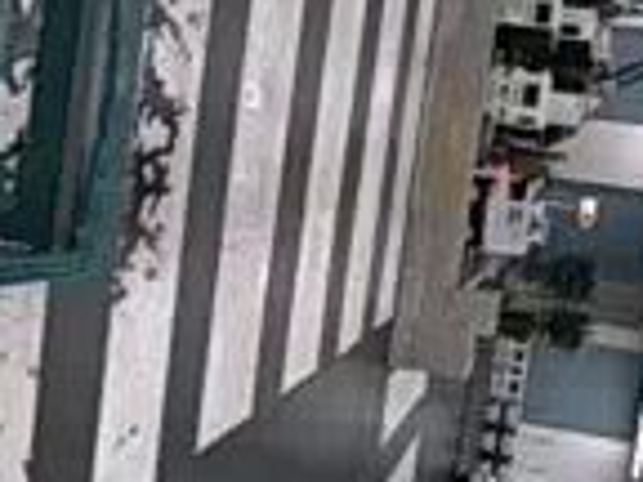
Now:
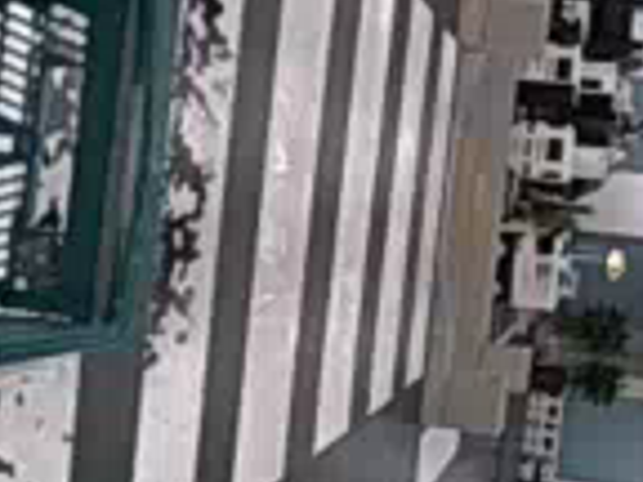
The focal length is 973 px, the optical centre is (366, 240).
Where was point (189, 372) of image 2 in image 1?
[158, 309]
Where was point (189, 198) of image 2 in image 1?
[161, 132]
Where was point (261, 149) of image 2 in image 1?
[234, 86]
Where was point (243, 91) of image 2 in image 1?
[218, 26]
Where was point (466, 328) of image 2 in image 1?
[436, 272]
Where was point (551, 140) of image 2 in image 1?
[527, 85]
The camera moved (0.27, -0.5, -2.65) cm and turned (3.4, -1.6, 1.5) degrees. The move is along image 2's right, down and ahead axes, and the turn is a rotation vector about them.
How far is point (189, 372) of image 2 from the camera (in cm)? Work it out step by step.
In image 1: (158, 309)
Lens distortion: small
With the camera's turn undone = (158, 309) rotated by (-3.4, 1.6, -1.5) degrees = (188, 372)
Disparity in x = 188 − 189 = -1 px, too small to triangulate
Depth ≈ 283.7 cm
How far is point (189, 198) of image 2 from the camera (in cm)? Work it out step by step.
In image 1: (161, 132)
Lens distortion: small
With the camera's turn undone = (161, 132) rotated by (-3.4, 1.6, -1.5) degrees = (188, 196)
Disparity in y = 196 − 198 = -2 px, too small to triangulate
Depth ≈ 270.2 cm
